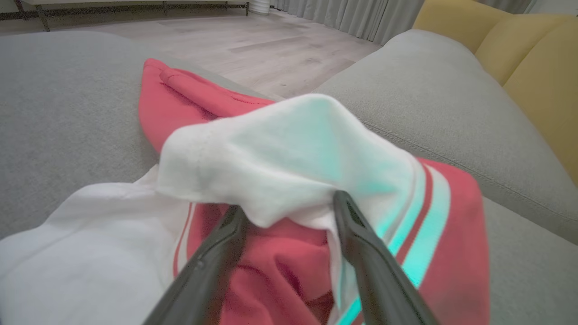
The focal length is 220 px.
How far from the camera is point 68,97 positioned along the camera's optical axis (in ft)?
0.66

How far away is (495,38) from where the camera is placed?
1493mm

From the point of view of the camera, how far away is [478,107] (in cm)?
48.6

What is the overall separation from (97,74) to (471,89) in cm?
81.0

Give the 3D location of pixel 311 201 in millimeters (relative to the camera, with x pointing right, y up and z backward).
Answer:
(10, -9, -98)

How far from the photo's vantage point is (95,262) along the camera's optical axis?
106 millimetres

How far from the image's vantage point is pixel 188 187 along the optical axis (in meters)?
0.09

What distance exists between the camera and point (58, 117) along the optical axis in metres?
0.18

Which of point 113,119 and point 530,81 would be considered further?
point 530,81

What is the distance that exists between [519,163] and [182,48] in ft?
5.56

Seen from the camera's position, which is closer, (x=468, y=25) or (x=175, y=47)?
(x=175, y=47)

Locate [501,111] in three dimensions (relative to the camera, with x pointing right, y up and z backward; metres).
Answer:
(0.515, 0.168, -0.520)

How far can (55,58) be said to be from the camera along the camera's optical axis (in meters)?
0.26

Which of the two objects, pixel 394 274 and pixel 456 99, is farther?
pixel 456 99

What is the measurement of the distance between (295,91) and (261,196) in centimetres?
127.9

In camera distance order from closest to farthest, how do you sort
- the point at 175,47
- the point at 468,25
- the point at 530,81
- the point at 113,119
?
the point at 113,119 → the point at 530,81 → the point at 175,47 → the point at 468,25

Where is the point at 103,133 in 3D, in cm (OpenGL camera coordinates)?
(-14.8, 3.8, -17.3)

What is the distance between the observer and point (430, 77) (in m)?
0.59

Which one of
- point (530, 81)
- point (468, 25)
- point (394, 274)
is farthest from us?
point (468, 25)

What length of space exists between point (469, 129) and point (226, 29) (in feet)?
7.04

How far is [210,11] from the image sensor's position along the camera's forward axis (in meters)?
2.31

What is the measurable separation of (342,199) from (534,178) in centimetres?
46.6

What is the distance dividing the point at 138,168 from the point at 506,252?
0.29 meters
